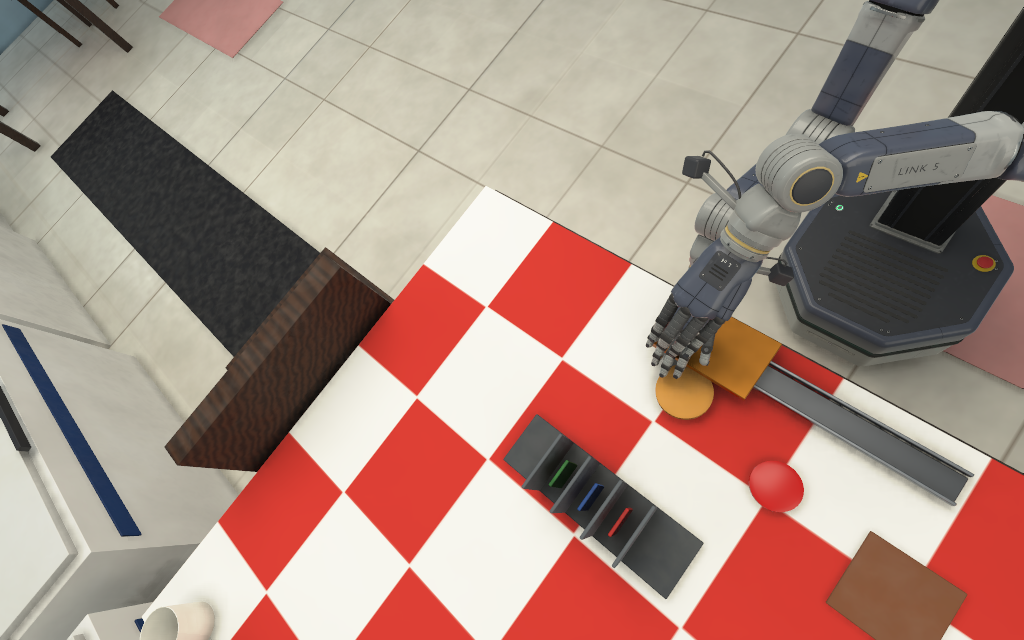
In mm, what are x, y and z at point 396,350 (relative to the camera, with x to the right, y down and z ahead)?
(-263, 69, 1109)

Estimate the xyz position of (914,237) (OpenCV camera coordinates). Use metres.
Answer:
(1.103, -0.226, 1.335)

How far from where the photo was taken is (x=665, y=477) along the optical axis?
2.815 ft

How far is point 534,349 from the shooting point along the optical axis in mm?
1012

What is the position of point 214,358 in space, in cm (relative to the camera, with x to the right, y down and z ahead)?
(-140.2, 18.1, 229.5)

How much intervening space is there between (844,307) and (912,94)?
3.346ft

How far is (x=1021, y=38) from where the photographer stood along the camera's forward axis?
0.813 m

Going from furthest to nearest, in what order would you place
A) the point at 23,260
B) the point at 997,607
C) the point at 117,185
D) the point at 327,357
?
the point at 117,185
the point at 23,260
the point at 327,357
the point at 997,607

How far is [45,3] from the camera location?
13.969 feet

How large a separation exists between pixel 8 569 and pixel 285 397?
1.040 m

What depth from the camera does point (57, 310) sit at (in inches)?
97.45

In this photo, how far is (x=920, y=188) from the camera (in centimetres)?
118.9

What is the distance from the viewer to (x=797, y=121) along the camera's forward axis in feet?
2.733

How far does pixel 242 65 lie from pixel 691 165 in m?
3.441

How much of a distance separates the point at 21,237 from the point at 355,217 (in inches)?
91.77

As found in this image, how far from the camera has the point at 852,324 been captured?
133.1 cm

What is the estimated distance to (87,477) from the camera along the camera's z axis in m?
1.527

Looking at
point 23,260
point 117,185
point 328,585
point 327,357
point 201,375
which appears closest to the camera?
point 328,585

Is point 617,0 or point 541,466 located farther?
point 617,0

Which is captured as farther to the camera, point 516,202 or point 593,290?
point 516,202

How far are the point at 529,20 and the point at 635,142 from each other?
3.223ft

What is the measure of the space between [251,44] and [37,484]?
9.302ft

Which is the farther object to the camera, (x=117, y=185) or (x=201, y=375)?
(x=117, y=185)
